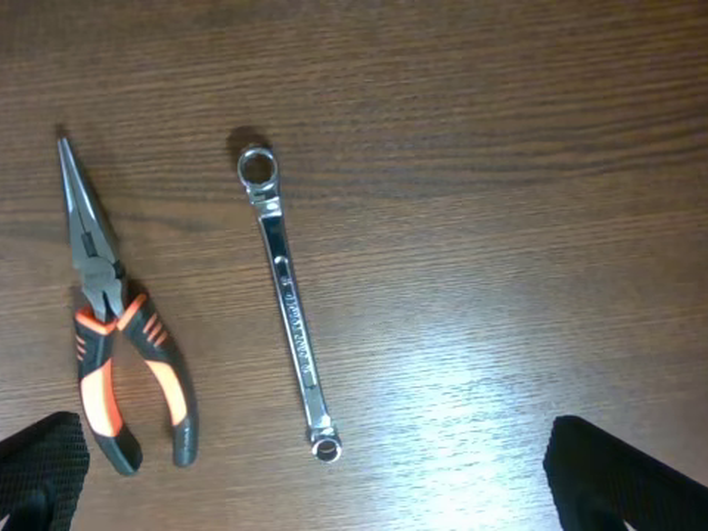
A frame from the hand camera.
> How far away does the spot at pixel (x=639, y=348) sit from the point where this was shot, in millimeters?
271
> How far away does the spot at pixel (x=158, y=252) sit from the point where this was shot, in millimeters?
223
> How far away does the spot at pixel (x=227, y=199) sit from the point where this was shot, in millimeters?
221
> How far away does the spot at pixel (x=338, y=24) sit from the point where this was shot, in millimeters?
208
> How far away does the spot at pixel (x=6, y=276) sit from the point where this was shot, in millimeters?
216
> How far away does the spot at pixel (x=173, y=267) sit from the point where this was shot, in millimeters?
225
